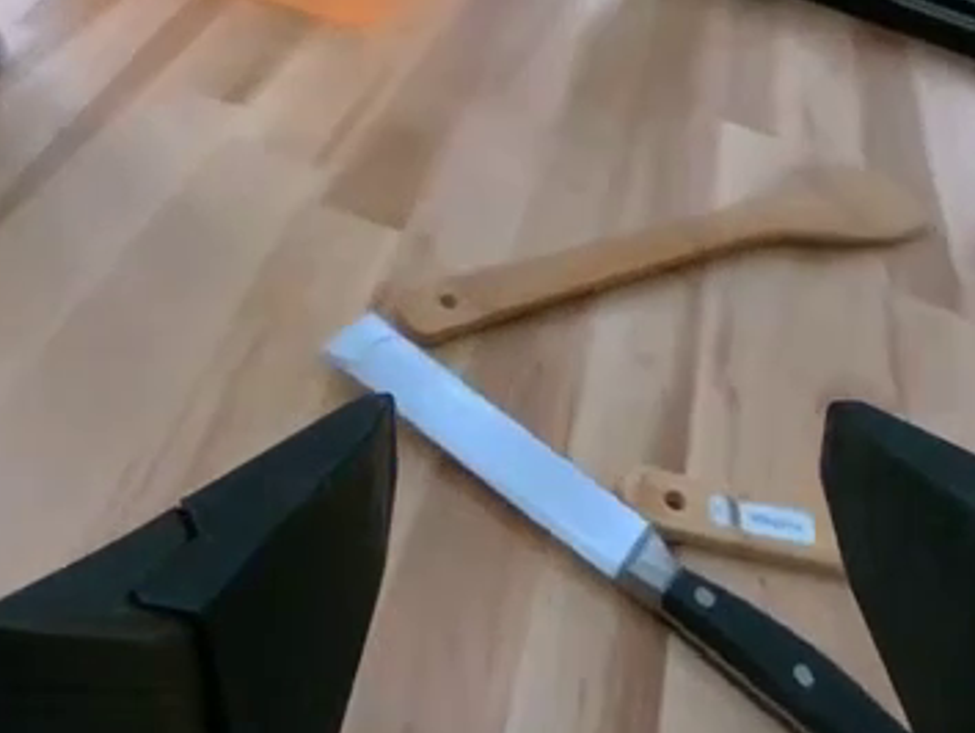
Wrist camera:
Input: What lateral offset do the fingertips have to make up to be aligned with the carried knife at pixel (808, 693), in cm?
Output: That's 7.1 centimetres right.
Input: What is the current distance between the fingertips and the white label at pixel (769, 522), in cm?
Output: I estimate 22.3 centimetres.
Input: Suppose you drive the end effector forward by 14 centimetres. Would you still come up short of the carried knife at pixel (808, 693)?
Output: No
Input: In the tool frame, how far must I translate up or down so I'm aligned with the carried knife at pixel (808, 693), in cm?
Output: In the gripper's own frame, the vertical correction needed to align with the carried knife at pixel (808, 693) is 14.5 centimetres down.
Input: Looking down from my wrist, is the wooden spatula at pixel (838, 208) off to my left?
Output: No
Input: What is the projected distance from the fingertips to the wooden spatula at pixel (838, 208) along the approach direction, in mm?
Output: About 357 millimetres, forward only.
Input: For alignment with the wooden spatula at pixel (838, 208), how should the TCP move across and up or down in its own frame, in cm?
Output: The gripper should go 14.7 centimetres right and 5.8 centimetres down.
